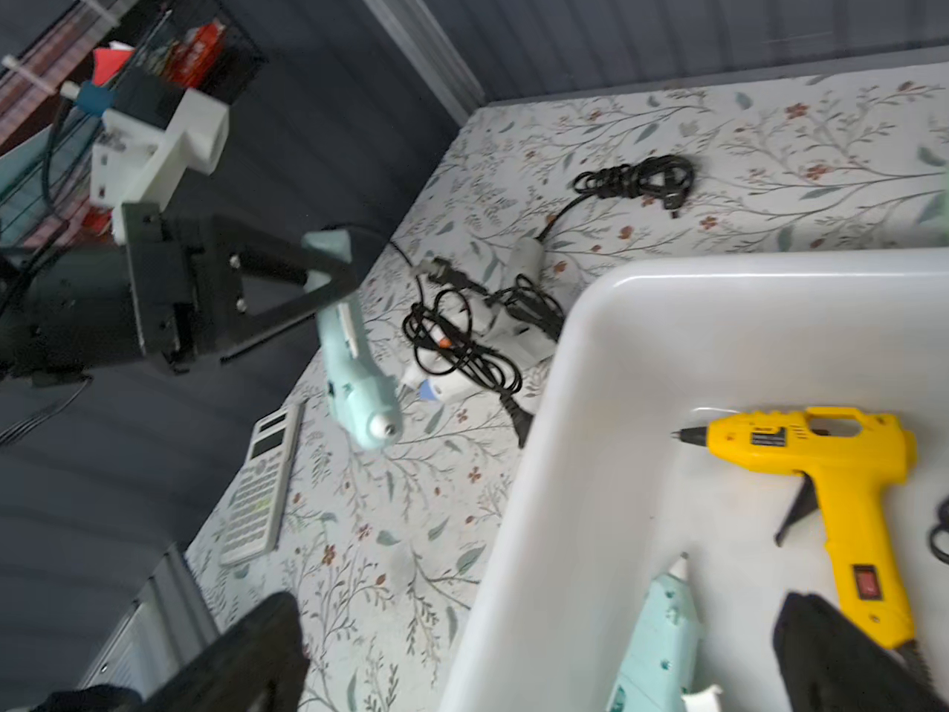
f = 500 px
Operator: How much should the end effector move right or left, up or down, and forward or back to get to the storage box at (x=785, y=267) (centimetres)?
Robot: 11.4 centimetres to the right, then 0.6 centimetres up, then 17.2 centimetres forward.
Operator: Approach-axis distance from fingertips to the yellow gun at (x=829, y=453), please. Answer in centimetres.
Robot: Approximately 16.0 centimetres.
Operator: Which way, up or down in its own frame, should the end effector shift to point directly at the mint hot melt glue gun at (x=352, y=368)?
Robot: Down.
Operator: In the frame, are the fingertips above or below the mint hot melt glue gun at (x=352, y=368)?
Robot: Below.
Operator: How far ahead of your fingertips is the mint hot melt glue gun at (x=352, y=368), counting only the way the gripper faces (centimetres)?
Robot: Approximately 17.9 centimetres.
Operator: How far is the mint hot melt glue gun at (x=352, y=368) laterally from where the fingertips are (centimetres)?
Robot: 11.2 centimetres to the left.
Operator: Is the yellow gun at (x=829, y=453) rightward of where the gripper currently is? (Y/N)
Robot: Y.
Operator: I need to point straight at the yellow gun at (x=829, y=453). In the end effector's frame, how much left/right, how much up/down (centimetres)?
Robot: 15.5 centimetres to the right, then 9.2 centimetres down.
